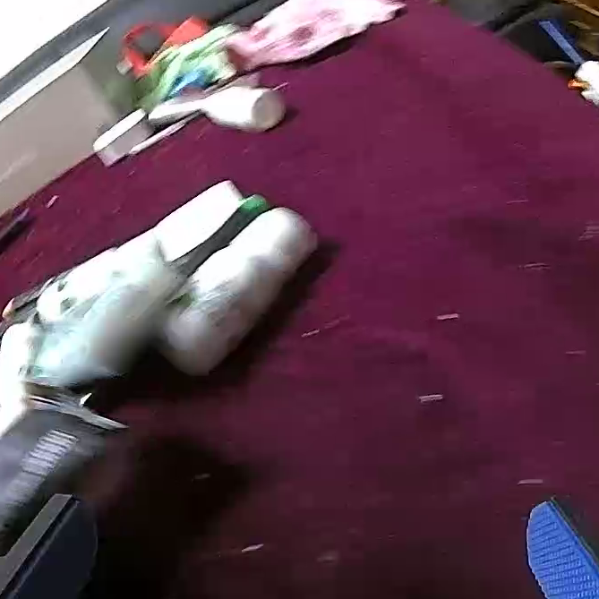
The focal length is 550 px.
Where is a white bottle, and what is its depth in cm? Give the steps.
Location: (233, 290)
Endpoints: (171, 361), (296, 214)
Apparent size = sqrt((296 - 171)**2 + (361 - 214)**2) = 193 px
True size ~ 8.8 cm
Depth = focal length * true size / apparent size = 550 * 8.8 / 193 = 25.1 cm
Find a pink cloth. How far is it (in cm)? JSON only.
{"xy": [322, 15], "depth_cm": 44.5}
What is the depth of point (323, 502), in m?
0.179
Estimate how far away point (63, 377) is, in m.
0.230
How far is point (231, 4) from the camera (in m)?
1.326
